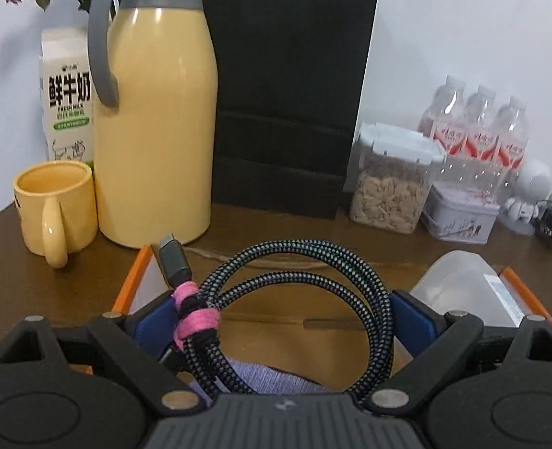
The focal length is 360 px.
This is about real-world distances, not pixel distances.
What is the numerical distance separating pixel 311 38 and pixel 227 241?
10.49 inches

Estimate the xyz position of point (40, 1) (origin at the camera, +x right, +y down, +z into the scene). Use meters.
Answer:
(-0.307, -0.279, 0.317)

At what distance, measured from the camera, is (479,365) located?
8.2cm

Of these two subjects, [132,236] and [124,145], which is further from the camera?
[132,236]

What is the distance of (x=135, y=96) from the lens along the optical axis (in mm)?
298

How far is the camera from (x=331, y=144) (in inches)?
17.79

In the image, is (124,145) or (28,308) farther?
(124,145)

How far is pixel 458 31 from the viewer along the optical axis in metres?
0.457

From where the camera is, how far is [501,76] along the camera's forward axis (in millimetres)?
480

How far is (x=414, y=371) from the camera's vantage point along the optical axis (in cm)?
7.0

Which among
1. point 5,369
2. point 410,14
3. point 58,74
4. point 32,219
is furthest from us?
point 410,14

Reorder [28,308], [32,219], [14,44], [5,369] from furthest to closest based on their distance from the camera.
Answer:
[14,44] > [32,219] > [28,308] > [5,369]

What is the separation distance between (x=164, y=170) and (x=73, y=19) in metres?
0.411

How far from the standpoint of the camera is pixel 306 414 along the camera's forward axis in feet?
0.190

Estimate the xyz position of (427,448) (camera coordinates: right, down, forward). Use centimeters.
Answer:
(2.5, 3.8, 4.7)

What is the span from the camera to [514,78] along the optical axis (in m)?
0.478

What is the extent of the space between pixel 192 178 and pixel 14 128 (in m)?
0.524

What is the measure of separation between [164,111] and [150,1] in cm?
11.0

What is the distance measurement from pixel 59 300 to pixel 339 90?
1.282 ft

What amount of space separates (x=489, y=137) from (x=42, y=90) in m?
0.659

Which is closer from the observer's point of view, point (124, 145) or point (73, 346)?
point (73, 346)

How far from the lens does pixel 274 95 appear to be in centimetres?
43.4

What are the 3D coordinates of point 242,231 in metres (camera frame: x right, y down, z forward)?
(-0.042, 0.009, 0.440)
